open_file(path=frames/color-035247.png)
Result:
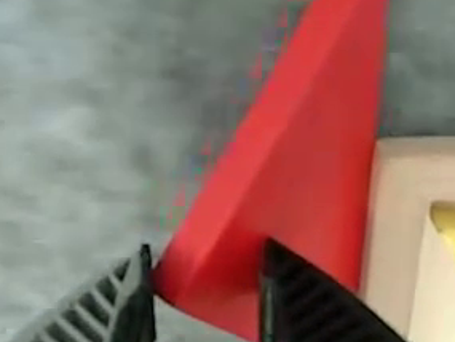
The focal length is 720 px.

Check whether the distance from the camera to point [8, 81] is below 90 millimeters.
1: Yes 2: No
2: No
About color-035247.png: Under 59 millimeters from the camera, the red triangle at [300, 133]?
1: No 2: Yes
1: No
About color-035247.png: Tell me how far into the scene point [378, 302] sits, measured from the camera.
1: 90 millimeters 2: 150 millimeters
2: 150 millimeters
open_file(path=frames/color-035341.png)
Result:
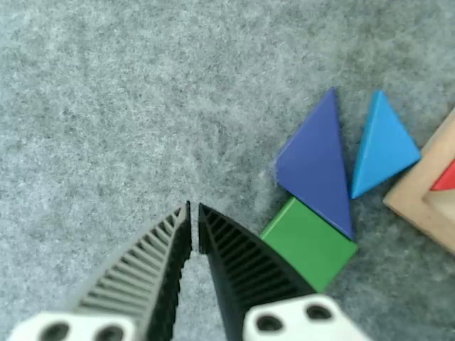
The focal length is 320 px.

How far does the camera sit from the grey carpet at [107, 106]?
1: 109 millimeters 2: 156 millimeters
2: 156 millimeters
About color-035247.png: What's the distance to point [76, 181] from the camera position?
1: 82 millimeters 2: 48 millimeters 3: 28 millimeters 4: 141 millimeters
4: 141 millimeters
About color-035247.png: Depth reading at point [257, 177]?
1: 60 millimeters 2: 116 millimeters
2: 116 millimeters
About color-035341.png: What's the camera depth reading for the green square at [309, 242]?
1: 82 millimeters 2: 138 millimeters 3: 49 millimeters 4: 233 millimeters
2: 138 millimeters
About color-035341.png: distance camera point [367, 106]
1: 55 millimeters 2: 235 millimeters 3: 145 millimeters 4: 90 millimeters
3: 145 millimeters
